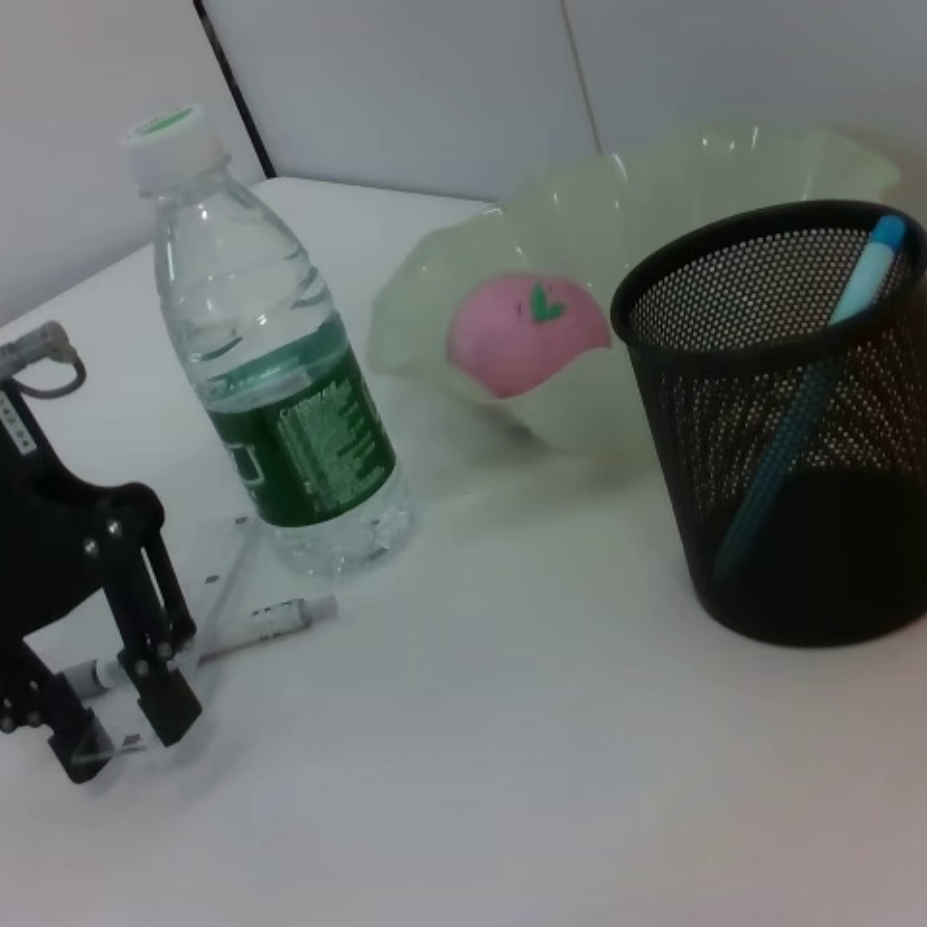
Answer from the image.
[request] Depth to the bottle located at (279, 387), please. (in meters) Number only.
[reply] 0.409
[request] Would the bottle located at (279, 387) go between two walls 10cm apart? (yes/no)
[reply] Yes.
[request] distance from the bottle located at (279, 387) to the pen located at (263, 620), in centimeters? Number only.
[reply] 9.0
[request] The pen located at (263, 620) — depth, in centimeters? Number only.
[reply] 43.6
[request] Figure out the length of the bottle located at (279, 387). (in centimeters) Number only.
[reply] 17.8
